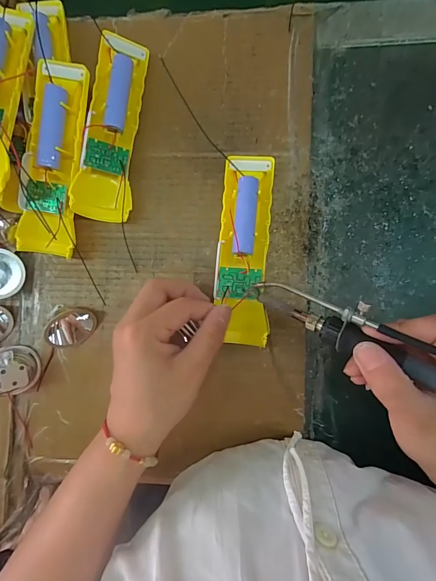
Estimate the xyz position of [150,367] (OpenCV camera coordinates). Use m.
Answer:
(-0.044, 0.050, 0.217)

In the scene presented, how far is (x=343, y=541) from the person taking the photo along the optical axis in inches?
7.13

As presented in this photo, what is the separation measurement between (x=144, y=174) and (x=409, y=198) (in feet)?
0.772

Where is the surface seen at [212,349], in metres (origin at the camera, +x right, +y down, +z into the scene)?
(-0.004, 0.042, 0.237)

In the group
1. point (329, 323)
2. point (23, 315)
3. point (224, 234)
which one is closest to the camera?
point (329, 323)

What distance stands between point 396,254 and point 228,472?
0.739 feet

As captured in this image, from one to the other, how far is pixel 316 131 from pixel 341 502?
286mm

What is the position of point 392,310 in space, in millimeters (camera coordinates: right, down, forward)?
(151, 18, 290)

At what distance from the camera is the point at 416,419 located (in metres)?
0.193

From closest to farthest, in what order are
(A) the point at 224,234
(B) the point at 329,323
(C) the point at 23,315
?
(B) the point at 329,323, (A) the point at 224,234, (C) the point at 23,315

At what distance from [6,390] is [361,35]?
42.7 centimetres

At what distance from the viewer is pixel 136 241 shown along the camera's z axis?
0.310m

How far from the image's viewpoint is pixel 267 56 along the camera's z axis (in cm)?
29.2

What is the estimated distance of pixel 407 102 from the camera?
28.5 centimetres

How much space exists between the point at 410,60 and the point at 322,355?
26.3 cm

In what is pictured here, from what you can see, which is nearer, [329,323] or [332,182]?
[329,323]

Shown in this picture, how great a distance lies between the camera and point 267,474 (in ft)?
0.757

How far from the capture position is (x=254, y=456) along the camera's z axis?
0.831 ft

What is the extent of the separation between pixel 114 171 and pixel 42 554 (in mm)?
285

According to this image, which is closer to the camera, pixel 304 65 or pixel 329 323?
pixel 329 323

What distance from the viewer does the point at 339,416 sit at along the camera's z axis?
0.295 meters

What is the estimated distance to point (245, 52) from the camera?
11.60 inches
